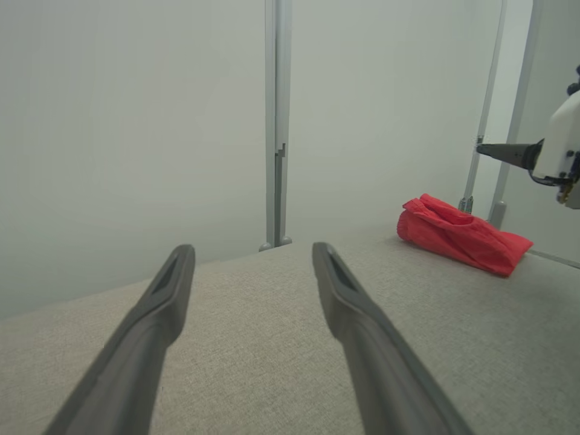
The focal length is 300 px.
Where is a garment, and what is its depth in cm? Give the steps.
Pixel: (461, 235)
Opposite edges: (452, 259), (472, 215)
Size in the image = sqrt((472 - 452)^2 + (259 - 215)^2) = 48 px
Real size ≈ 6.4 cm
Distance from the camera = focal length * real size / size in the image = 300 * 6.4 / 48 = 40.0 cm
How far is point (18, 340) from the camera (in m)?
0.268
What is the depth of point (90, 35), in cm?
48.9
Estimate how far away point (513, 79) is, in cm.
104.7
